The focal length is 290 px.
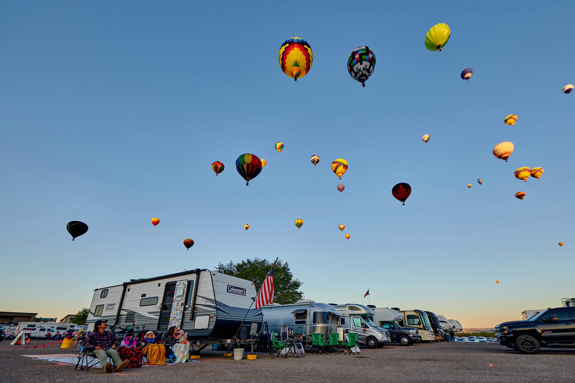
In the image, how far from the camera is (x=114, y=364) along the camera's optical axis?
293 inches

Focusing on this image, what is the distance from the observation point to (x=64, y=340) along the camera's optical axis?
15.7 meters

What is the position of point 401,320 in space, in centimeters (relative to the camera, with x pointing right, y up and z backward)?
(899, -1021, -2310)

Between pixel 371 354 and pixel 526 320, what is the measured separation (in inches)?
245

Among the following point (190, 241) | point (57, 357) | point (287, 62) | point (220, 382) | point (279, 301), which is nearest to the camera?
point (220, 382)

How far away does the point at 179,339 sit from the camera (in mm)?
9884

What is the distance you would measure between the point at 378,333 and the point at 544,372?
36.6 feet

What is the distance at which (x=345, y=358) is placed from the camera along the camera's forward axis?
11026 millimetres

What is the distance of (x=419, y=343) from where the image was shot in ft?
74.6

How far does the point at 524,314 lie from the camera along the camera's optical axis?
2914cm

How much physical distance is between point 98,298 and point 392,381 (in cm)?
1558

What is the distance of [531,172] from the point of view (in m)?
24.6

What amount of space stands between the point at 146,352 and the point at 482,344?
20346mm

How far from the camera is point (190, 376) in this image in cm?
657

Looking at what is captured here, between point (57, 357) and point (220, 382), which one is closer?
point (220, 382)

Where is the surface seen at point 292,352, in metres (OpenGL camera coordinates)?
(0.23, -6.64, -12.11)

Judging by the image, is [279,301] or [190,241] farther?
[279,301]

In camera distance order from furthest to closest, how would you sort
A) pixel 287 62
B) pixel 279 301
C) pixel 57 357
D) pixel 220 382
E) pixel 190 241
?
pixel 279 301 → pixel 190 241 → pixel 287 62 → pixel 57 357 → pixel 220 382

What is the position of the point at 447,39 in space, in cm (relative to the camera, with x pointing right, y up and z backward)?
(812, 770, -1473)

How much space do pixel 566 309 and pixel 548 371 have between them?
5.47m

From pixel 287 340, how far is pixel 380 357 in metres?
3.65

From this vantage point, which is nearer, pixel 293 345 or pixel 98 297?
pixel 293 345

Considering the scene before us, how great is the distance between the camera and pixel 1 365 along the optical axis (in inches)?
309
